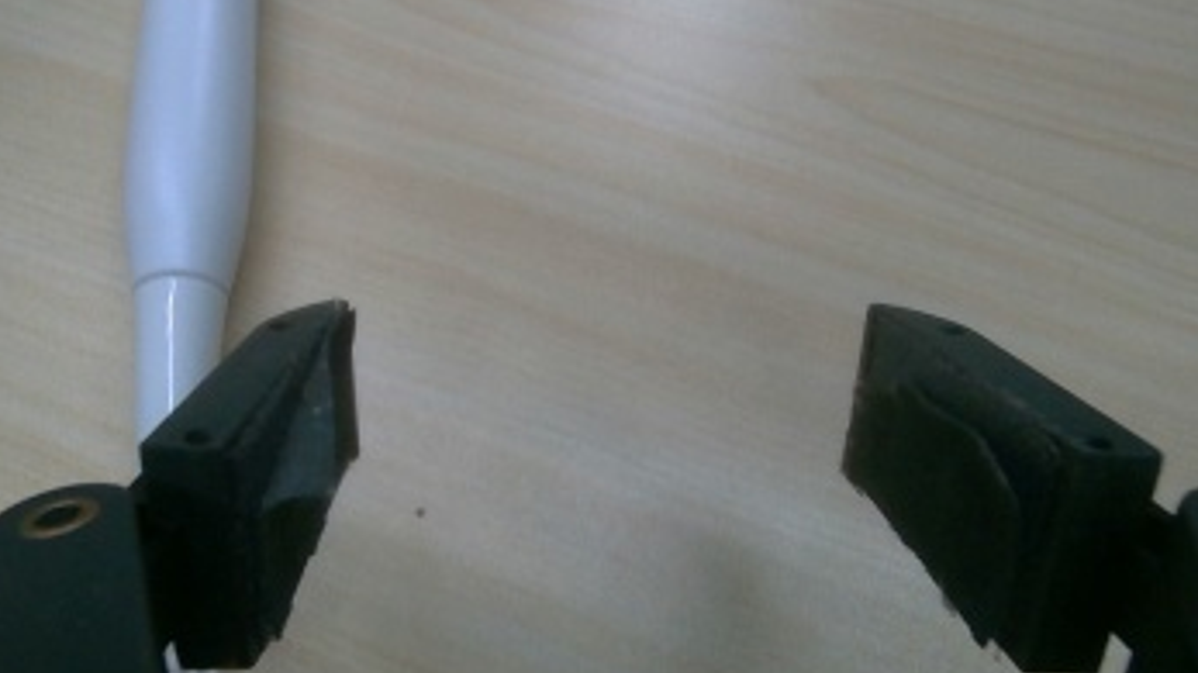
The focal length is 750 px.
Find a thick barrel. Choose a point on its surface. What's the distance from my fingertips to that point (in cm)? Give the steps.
Where the fingertips would meet: at (593, 340), depth ≈ 11.2 cm
Thick barrel: at (195, 91), depth ≈ 16.5 cm
Ahead = object depth - fingertip depth = 16.5 - 11.2 = 5.3 cm
Right of the fingertips ≈ -8.3 cm
Down from the fingertips ≈ -5.2 cm
Straight-line distance = sqrt(ahead^2 + right^2 + down^2) = sqrt(5.3^2 + (-8.3)^2 + (-5.2)^2) = 11.1 cm
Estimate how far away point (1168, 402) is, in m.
0.15
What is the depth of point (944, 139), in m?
0.18
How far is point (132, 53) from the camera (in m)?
0.19
